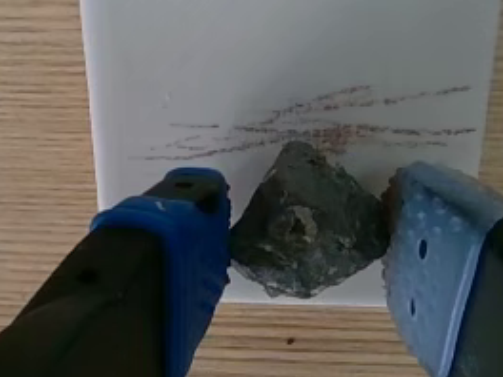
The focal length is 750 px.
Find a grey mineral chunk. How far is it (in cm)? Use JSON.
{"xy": [313, 229], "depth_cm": 12.5}
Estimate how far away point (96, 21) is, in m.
0.110
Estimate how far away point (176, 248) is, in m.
0.109
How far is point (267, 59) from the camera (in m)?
0.111
